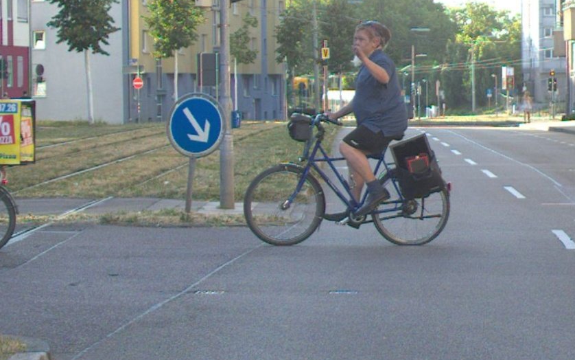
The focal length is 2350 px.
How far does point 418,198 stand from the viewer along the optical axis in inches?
831

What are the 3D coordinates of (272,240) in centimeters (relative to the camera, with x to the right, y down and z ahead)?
(-14, 56, 2203)

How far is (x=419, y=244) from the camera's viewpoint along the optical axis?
21.3 metres

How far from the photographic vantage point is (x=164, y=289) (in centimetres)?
1681

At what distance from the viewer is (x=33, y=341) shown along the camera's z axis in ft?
40.2

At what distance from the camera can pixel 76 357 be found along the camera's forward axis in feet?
41.7

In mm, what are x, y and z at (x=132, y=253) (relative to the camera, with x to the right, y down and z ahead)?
(-1320, 616, 20112)

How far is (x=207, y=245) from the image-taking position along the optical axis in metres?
21.2

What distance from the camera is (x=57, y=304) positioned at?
605 inches

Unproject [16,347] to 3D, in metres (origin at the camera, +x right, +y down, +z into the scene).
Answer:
(-1.37, 0.84, 11.99)

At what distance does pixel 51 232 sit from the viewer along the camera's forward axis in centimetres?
2250

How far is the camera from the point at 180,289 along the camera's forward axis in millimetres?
16794
